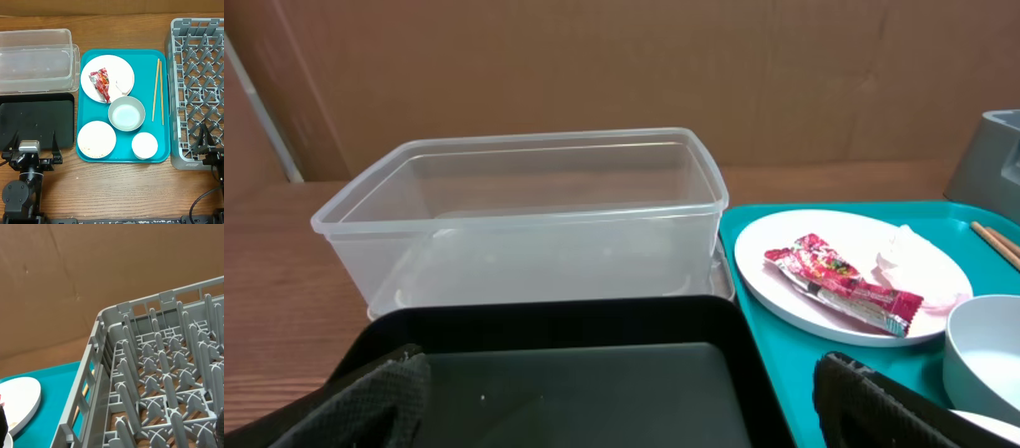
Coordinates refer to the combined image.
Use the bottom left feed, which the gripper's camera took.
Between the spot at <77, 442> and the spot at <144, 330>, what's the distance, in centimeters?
around 32.0 centimeters

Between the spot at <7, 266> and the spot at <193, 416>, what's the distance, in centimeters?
around 55.7 centimeters

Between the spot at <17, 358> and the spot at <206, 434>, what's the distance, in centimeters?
around 57.9 centimeters

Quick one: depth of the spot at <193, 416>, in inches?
around 11.6 inches

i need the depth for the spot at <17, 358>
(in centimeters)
around 66.8 centimeters

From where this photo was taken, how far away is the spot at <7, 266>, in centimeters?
around 57.6 centimeters

